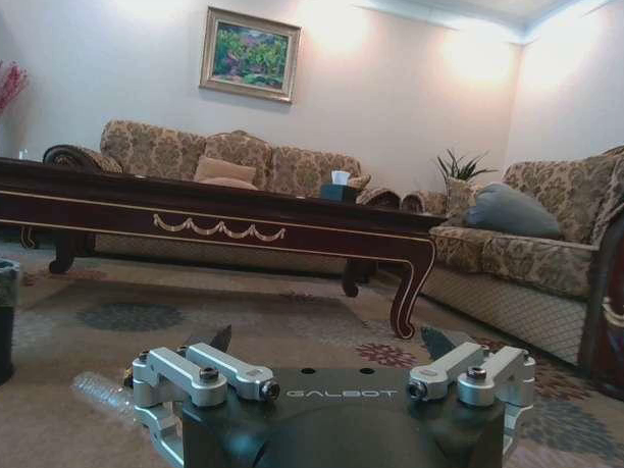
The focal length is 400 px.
Has the table at [212, 224] got more than 0.7 m of space between it and the camera?
=> Yep.
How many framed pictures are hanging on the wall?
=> one
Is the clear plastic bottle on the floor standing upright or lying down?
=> lying down
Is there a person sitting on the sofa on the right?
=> No, nobody is sitting on the sofa on the right.
